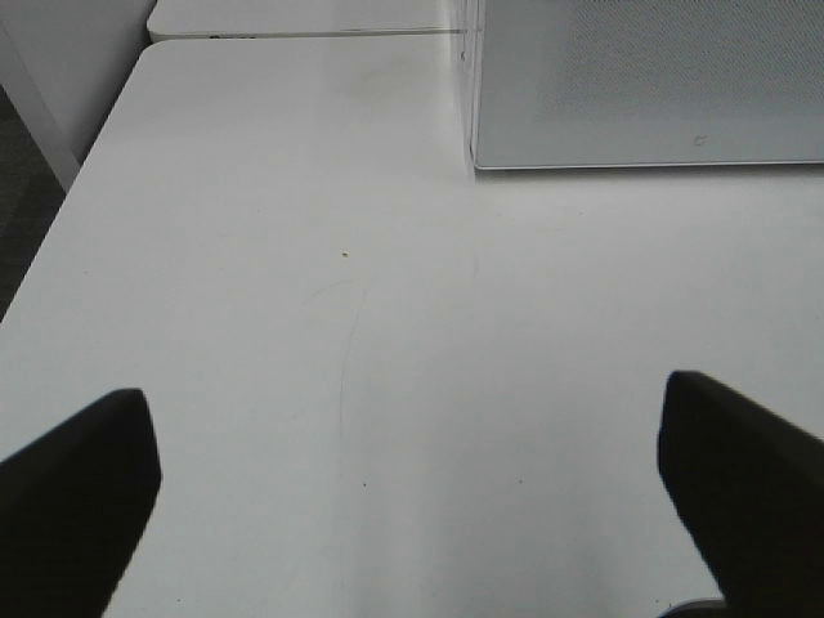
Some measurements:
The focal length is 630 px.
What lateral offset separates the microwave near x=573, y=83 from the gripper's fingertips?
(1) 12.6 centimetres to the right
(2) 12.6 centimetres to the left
1
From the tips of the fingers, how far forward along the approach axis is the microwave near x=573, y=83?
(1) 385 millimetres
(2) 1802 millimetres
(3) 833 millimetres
1
